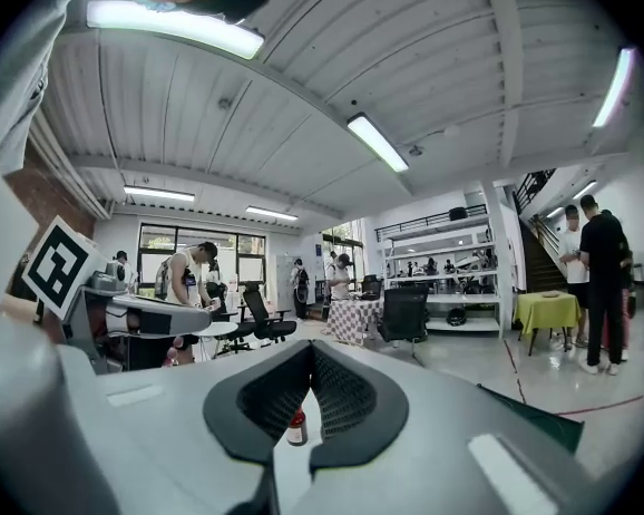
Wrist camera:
Checking: how far is the point at (257, 264) from my camera right now (centimeters)? 505
Checking: how far is the point at (343, 336) from my camera right now (centimeters)? 221
Checking: how far is the point at (389, 159) from my camera right now (centimeters)? 192
